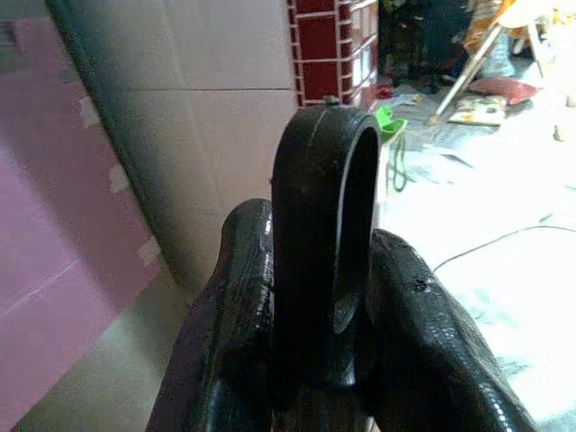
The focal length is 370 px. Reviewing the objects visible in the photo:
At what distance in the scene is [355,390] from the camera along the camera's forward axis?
2.48 inches

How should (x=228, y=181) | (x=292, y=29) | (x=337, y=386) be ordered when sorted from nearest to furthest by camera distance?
(x=337, y=386)
(x=292, y=29)
(x=228, y=181)

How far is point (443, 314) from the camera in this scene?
6.0 cm

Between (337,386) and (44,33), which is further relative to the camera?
(44,33)

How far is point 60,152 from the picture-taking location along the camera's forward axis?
469mm

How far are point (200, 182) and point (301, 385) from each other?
2.056ft

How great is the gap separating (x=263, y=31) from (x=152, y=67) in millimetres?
200

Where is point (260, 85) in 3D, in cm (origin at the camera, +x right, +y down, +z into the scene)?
(-4.0, -17.5, 49.7)

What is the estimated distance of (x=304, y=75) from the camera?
0.46 meters

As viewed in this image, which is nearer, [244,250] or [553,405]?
[244,250]

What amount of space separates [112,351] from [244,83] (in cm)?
46.2

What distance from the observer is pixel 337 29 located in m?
0.41

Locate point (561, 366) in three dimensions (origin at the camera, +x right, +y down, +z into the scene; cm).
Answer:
(65.0, 36.2, 87.6)

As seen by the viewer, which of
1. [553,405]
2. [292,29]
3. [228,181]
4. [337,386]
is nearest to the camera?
[337,386]

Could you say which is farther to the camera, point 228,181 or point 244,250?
point 228,181

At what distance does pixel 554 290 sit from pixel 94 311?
1.16m

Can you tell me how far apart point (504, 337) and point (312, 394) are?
108.5 cm

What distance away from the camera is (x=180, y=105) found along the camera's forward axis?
57.4 cm

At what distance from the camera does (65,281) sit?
490 mm

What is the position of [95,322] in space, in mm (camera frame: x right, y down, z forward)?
(-288, 160, 544)

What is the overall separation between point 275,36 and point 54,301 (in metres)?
0.44

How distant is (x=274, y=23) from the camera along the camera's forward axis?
0.44 metres

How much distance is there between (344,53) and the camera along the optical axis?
16.86 inches
